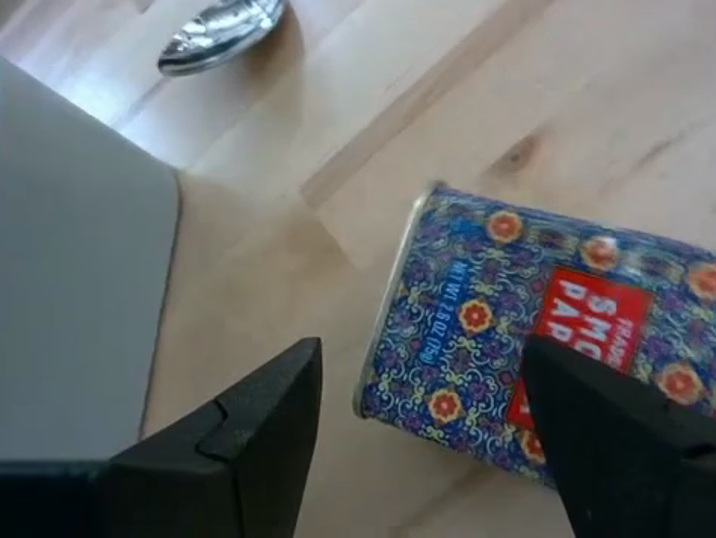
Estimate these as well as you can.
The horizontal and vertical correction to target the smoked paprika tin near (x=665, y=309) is 5.1 cm to the right and 1.2 cm up.
